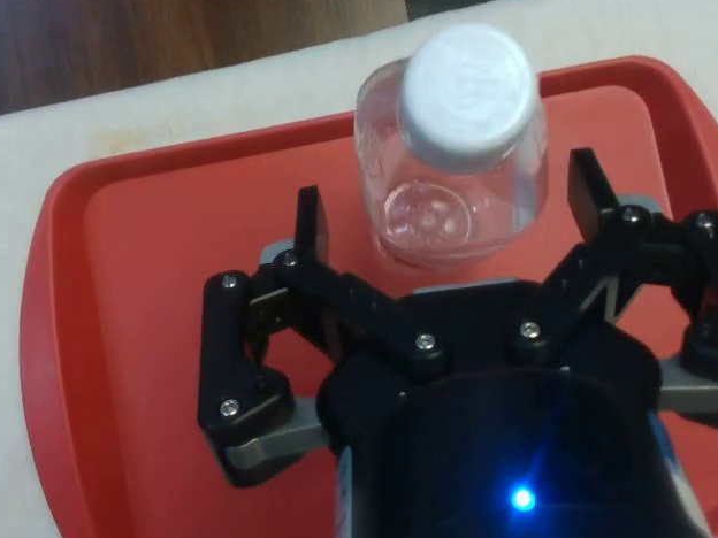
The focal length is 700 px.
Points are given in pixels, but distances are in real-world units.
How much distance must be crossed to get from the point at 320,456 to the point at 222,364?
243 millimetres

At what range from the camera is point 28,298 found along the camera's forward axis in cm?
37.4

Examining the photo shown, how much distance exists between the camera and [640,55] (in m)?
0.399

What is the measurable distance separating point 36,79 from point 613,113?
348 millimetres

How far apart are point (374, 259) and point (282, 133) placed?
0.284ft

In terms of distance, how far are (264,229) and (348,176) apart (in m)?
0.056

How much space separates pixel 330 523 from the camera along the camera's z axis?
15.04 inches

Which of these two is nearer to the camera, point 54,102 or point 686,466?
point 686,466

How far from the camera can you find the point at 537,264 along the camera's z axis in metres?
0.390

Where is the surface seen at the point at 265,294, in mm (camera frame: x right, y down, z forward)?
(-24, 7, 177)

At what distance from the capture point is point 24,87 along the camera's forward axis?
44.2cm

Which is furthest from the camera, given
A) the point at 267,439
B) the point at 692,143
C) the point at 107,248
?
the point at 107,248

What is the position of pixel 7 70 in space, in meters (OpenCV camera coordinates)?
(-0.219, -0.124, 0.443)

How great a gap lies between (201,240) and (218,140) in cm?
5.7

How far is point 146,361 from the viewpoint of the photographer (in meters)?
0.392

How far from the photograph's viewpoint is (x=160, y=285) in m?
0.396

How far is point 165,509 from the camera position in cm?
38.5

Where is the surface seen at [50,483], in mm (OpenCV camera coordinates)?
(-160, 111, 364)

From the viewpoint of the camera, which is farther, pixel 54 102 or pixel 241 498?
pixel 54 102

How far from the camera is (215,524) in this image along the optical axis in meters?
0.384

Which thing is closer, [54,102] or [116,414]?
[116,414]

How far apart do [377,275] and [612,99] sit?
164mm

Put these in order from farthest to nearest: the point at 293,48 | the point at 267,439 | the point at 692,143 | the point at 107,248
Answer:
the point at 293,48 > the point at 107,248 > the point at 692,143 > the point at 267,439
